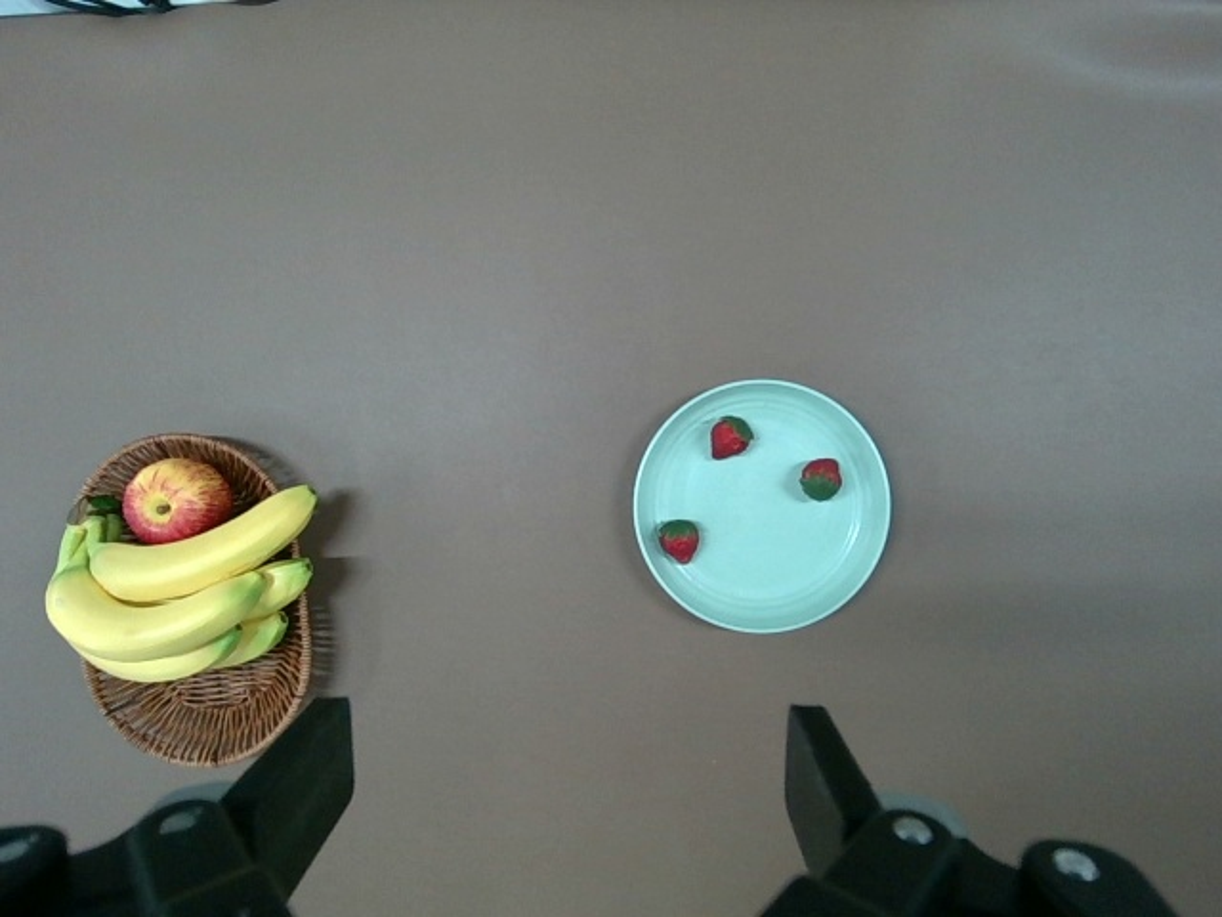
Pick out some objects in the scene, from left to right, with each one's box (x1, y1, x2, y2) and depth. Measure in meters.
- yellow banana: [46, 518, 267, 663]; 0.544 m
- brown wicker basket: [73, 434, 313, 766]; 0.636 m
- yellow banana: [78, 627, 242, 682]; 0.555 m
- yellow banana: [88, 485, 317, 602]; 0.560 m
- red apple: [122, 458, 233, 544]; 0.571 m
- yellow banana: [210, 611, 288, 669]; 0.587 m
- yellow banana: [246, 558, 313, 621]; 0.575 m
- turquoise plate: [634, 380, 890, 634]; 0.599 m
- red strawberry: [657, 520, 699, 564]; 0.579 m
- red strawberry: [710, 416, 754, 460]; 0.570 m
- red strawberry: [800, 458, 842, 502]; 0.565 m

